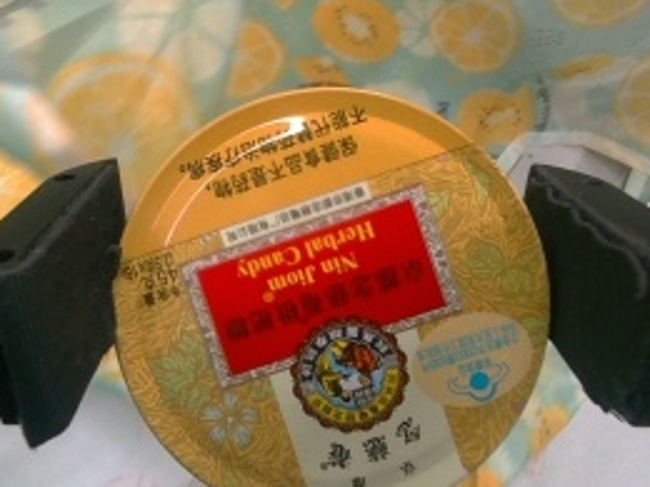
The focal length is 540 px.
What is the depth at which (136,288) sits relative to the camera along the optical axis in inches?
3.16

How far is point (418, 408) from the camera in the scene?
82 millimetres

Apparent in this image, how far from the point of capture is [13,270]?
59 millimetres

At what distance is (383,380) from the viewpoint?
8.2 cm

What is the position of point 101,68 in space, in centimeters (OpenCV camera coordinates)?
(-11.1, -8.7, 26.1)

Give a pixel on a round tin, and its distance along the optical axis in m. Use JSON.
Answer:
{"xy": [331, 305], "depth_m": 0.080}

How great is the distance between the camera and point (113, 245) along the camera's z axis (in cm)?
8.2

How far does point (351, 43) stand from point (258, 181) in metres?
0.238

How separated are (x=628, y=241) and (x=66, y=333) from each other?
74 millimetres

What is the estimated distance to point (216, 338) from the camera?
0.080 m

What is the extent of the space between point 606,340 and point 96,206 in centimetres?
7.5

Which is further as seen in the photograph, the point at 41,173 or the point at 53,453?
the point at 41,173

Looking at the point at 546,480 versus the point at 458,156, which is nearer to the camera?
the point at 458,156

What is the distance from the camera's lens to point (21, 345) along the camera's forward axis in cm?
6.1

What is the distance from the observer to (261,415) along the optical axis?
8.1 cm

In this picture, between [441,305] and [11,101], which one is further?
[11,101]

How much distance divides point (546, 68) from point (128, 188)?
225 mm

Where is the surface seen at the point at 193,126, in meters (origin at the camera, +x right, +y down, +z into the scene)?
(-0.064, -0.057, 0.260)
